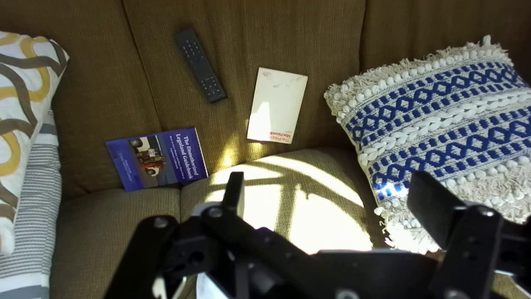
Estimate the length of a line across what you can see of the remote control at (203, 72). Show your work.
Actual size ~ 17.3 cm
Opposite edges: (182, 31), (217, 100)
Size in pixels = sqrt((217 - 182)**2 + (100 - 31)**2) = 77 px
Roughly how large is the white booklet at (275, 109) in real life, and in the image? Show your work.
Actual size ~ 18.6 cm
Opposite edges: (270, 140), (283, 71)
Size in pixels = sqrt((283 - 270)**2 + (140 - 71)**2) = 70 px
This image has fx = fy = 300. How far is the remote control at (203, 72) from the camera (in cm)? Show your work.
Distance from the camera = focal length * actual size / size in pixels = 300 * 17.3 / 77 = 67.4 cm
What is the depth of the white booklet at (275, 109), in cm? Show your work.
Distance from the camera = focal length * actual size / size in pixels = 300 * 18.6 / 70 = 79.7 cm
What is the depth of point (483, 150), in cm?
61.0
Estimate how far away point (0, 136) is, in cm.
51.4
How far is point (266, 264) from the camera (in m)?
0.08
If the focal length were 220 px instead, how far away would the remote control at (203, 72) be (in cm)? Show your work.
Distance from the camera = focal length * actual size / size in pixels = 220 * 17.3 / 77 = 49.4 cm
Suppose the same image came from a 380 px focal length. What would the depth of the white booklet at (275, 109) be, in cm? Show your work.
Distance from the camera = focal length * actual size / size in pixels = 380 * 18.6 / 70 = 101.0 cm
